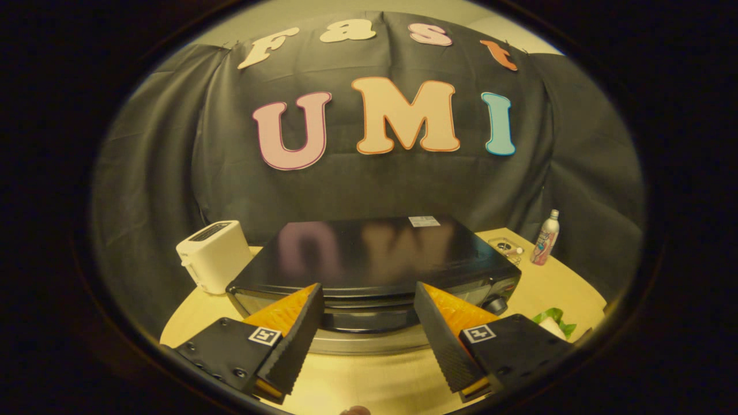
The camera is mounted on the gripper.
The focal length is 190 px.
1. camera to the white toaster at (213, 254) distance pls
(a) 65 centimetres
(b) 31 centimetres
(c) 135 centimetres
b
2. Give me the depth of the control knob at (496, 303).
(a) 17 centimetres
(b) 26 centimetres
a
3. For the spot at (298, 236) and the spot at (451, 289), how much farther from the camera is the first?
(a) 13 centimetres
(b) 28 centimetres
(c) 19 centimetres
a
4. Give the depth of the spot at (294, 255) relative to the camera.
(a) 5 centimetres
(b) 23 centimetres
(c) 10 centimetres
b
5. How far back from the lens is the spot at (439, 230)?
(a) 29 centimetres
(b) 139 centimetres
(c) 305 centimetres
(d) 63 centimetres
a
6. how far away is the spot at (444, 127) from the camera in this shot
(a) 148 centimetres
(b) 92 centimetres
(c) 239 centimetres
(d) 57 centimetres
d
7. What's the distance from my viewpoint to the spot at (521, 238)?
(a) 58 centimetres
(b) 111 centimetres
a
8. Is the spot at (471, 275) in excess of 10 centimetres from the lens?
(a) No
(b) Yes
b
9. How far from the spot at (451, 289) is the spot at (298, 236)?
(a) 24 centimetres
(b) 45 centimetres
a
